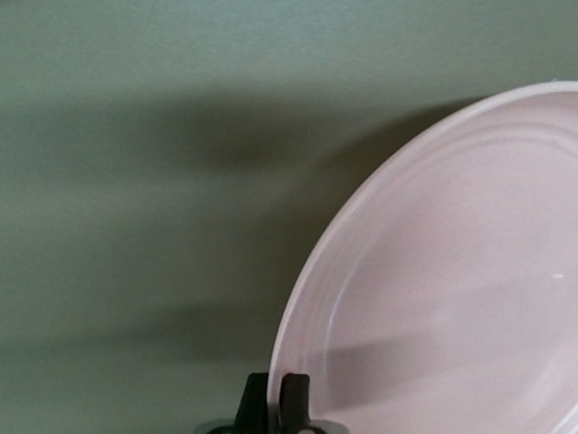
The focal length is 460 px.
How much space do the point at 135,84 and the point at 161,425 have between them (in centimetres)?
15.2

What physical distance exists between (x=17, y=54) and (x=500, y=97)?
0.530ft

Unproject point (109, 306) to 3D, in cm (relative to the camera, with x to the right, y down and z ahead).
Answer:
(-7.5, 3.8, 19.5)

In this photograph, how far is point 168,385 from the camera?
0.684 feet

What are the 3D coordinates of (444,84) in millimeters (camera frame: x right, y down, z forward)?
(58, -49, 171)

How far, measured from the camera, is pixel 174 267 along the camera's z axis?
0.624 feet

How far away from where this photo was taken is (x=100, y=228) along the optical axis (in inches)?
7.25

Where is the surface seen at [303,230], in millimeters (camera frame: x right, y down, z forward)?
(6, 5, 187)

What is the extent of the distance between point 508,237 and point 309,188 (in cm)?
8.0

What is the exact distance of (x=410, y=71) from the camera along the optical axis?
169 mm

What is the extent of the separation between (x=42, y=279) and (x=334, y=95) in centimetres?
13.8

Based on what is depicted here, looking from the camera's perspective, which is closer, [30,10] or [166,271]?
[30,10]

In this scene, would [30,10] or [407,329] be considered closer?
[30,10]

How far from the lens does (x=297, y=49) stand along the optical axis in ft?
0.543

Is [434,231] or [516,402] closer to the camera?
[434,231]

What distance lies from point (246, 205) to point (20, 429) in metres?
0.151

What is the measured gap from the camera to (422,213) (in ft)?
0.560

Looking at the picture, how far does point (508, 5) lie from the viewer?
16.3 centimetres

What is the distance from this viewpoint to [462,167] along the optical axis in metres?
0.164

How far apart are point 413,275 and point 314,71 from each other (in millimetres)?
86

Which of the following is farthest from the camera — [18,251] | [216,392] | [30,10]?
[216,392]

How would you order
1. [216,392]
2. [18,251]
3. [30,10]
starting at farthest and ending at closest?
[216,392]
[18,251]
[30,10]

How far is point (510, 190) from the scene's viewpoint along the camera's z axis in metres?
0.170
